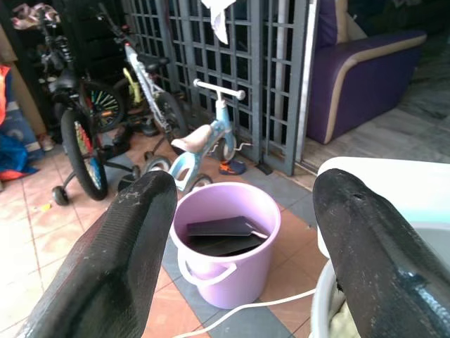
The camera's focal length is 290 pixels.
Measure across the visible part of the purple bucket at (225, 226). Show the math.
Real size ~ 37.6 cm
Opposite edges: (206, 301), (237, 182)
Apparent size = sqrt((237 - 206)**2 + (301 - 182)**2) = 123 px
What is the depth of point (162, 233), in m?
0.088
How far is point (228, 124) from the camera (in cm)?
134.4
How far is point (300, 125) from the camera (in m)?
1.314
